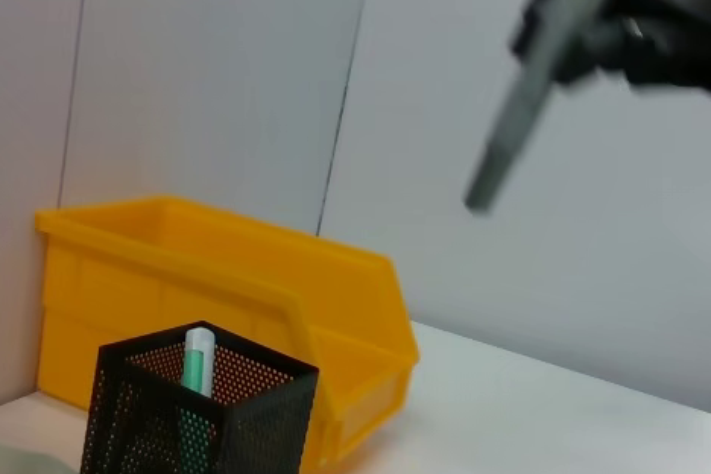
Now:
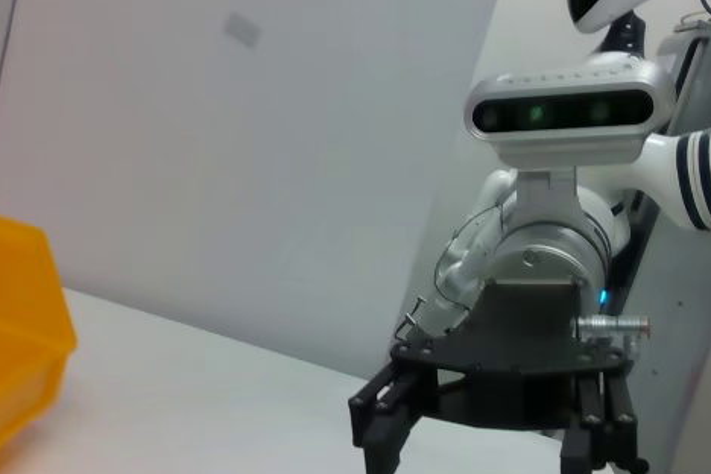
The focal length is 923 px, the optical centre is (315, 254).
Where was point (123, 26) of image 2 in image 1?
[445, 77]
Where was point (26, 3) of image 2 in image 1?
[360, 66]
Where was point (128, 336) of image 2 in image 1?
[455, 359]
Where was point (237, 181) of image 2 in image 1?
[554, 213]
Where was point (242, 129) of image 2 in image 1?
[558, 164]
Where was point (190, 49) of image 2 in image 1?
[507, 92]
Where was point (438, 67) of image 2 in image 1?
out of view
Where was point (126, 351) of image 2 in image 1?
[455, 372]
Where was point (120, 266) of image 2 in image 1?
[444, 296]
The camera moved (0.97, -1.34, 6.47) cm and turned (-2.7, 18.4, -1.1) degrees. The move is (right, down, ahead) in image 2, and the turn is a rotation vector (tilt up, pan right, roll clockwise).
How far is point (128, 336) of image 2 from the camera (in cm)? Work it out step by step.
Match in image 1: (455, 359)
Lens distortion: small
Corrected for the turn = (455, 359) rotated by (2.7, -18.4, 1.1) degrees = (154, 315)
Parallax in x = 154 - 128 = 26 px
Pixels from centre = 154 - 315 = -161 px
Depth = (focal length * move right - pixels from centre * move ahead) / parallax = (923 * 0.97 - (-161) * 6.47) / 26 = (895.31 - (-1041.67)) / 26 = 1936.98 / 26 = 74.5 cm
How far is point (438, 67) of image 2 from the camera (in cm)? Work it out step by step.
Match in image 1: out of view, so can't triangulate
Estimated depth: about 79.9 cm
